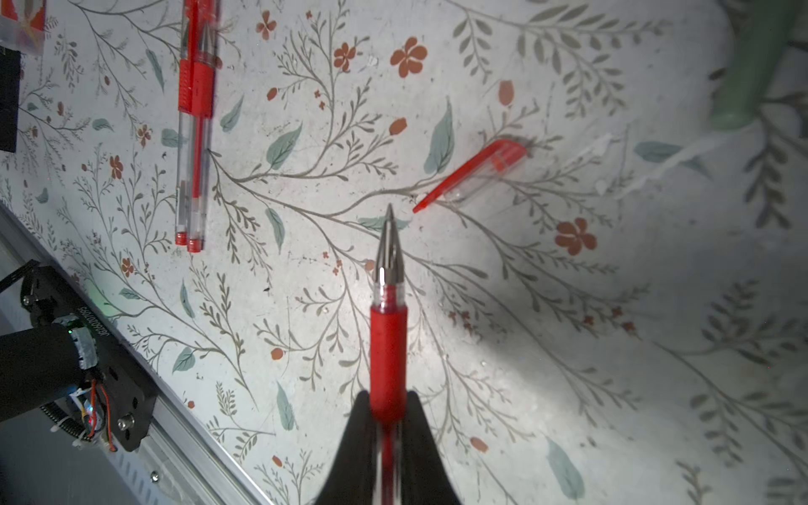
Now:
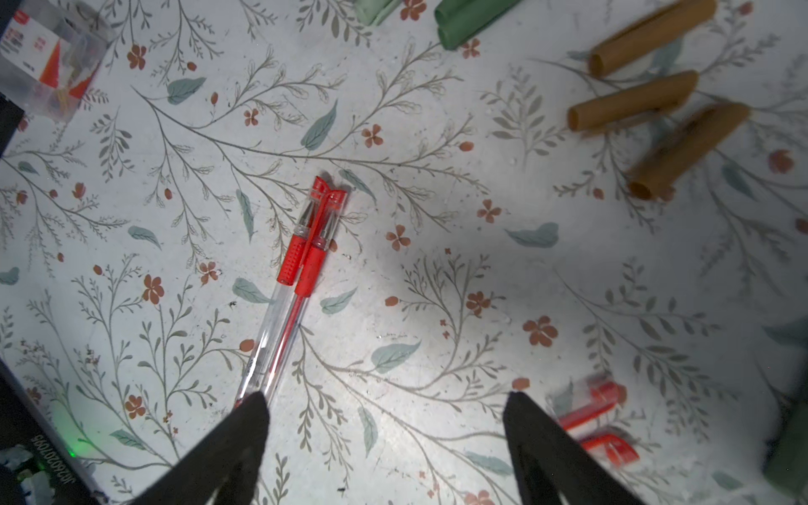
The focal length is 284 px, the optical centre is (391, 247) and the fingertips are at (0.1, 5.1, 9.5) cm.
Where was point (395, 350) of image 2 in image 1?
[283, 142]
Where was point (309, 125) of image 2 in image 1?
out of view
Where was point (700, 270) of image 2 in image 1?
out of view
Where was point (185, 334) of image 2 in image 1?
[142, 195]
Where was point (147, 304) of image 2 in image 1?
[116, 181]
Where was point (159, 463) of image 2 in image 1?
[150, 306]
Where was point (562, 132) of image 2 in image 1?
out of view
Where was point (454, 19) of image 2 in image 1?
out of view
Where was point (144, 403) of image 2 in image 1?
[131, 262]
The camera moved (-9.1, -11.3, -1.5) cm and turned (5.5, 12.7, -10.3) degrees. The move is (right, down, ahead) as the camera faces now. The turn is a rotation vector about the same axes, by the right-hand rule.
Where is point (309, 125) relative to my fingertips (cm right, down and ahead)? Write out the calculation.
In image 1: out of view, so can't triangulate
Depth by eye ~ 18.6 cm
Right of the camera ~ -5.3 cm
Down from the camera ~ -7.5 cm
Offset = (right, down, depth) - fingertips = (-5.3, -7.5, 18.6) - (0.1, 5.1, 9.5) = (-5.4, -12.6, 9.1) cm
If I closed now, would that point be between the fingertips? no
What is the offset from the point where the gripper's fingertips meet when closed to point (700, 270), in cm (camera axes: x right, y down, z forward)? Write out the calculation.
In image 1: out of view, so can't triangulate
Depth by eye ~ 14.5 cm
Right of the camera = (x - centre x) * depth / focal length = (700 - 391) * 14.5 / 284 = 15.8 cm
Down from the camera = (y - centre y) * depth / focal length = (270 - 247) * 14.5 / 284 = 1.2 cm
Offset = (right, down, depth) - fingertips = (15.8, 1.2, 14.5) - (0.1, 5.1, 9.5) = (15.7, -3.9, 5.0) cm
If I closed now, would that point be between the fingertips? no
